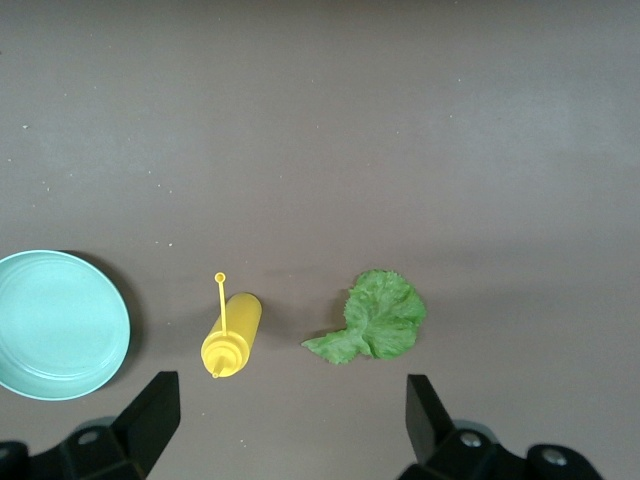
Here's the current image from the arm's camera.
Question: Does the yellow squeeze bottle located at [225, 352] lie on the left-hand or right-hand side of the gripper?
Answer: I'm going with left.

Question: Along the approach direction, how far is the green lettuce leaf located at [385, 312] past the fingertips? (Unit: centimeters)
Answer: About 35.2 centimeters, forward only.

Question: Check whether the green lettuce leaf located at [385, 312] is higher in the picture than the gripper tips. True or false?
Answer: True.

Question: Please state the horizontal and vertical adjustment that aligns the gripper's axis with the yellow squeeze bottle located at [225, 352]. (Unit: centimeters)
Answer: It's 8.1 centimeters left and 7.1 centimeters down in the gripper's frame.

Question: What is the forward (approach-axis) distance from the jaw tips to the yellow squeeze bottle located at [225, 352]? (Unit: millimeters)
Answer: Close to 202 millimeters.

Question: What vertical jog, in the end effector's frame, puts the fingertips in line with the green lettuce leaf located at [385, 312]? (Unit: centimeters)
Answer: The TCP, moving up or down in the gripper's own frame to center on the green lettuce leaf located at [385, 312], needs to go 7.7 centimeters down.

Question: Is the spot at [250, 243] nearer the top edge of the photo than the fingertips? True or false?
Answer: True.

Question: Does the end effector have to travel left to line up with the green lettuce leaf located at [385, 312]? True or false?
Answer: false

